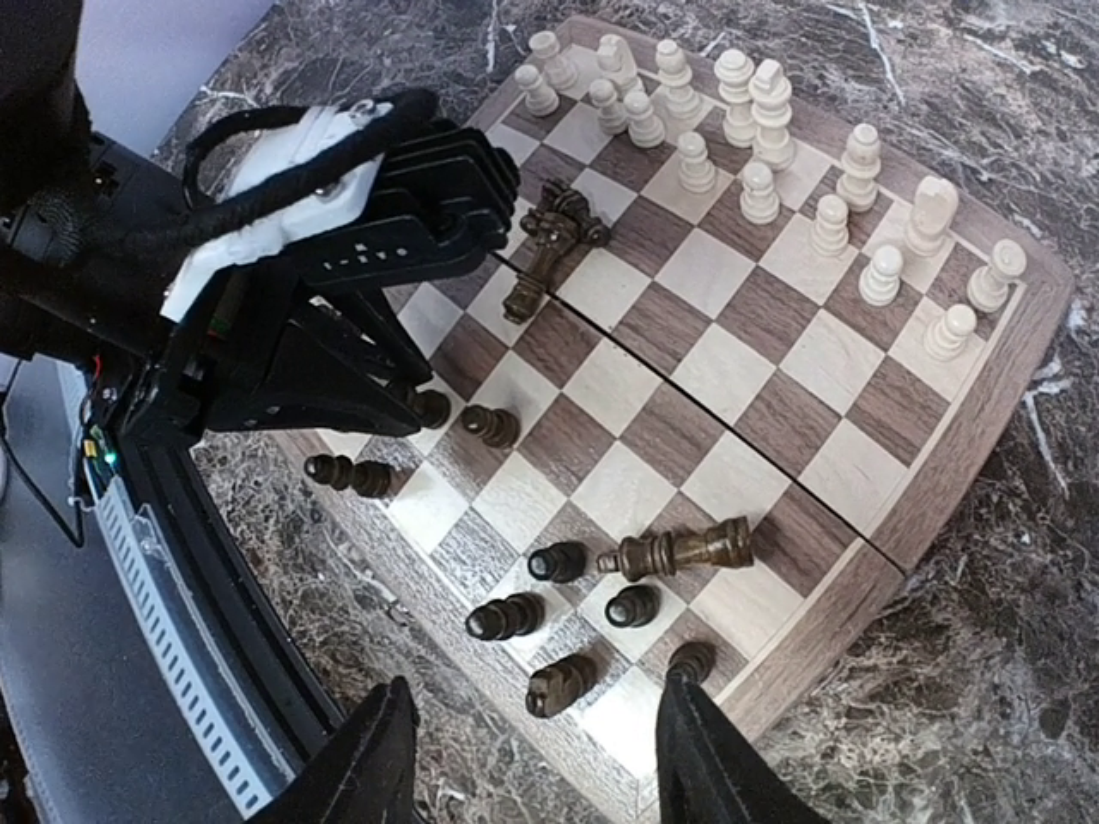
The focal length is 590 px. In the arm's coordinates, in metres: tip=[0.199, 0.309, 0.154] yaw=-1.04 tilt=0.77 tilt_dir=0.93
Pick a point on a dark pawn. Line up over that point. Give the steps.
Dark pawn: at (562, 562)
Going straight down, the gripper lands at: (654, 630)
Gap right in the picture: about -0.031 m
Gap up in the picture: about 0.026 m
Picture right, in the arm's axes = (cos(yaw), sin(yaw)) = (cos(-1.04), sin(-1.04)) = (0.506, -0.862)
Picture up, in the arm's axes = (-sin(yaw), cos(yaw)) = (0.862, 0.506)
Move = gap right * picture right + gap up * picture up = -0.031 * (0.506, -0.862) + 0.026 * (0.862, 0.506) = (0.007, 0.040) m
Goal = tip + move = (0.199, 0.309) + (0.007, 0.040) = (0.206, 0.349) m
Distance to move = sqrt(0.007^2 + 0.040^2) = 0.041 m
Already lined up (within 0.02 m)? 0.041 >= 0.02, so no
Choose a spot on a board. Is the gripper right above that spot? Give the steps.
Board: at (704, 376)
Going straight down, the gripper lands at: (654, 630)
Gap right in the picture: about 0.023 m
Gap up in the picture: about 0.092 m
Picture right, in the arm's axes = (cos(yaw), sin(yaw)) = (cos(-1.04), sin(-1.04)) = (0.506, -0.862)
Picture up, in the arm's axes = (-sin(yaw), cos(yaw)) = (0.862, 0.506)
Move = gap right * picture right + gap up * picture up = 0.023 * (0.506, -0.862) + 0.092 * (0.862, 0.506) = (0.091, 0.027) m
Goal = tip + move = (0.199, 0.309) + (0.091, 0.027) = (0.290, 0.336) m
Distance to move = sqrt(0.091^2 + 0.027^2) = 0.095 m
Lined up (within 0.02 m)? 0.095 >= 0.02, so no
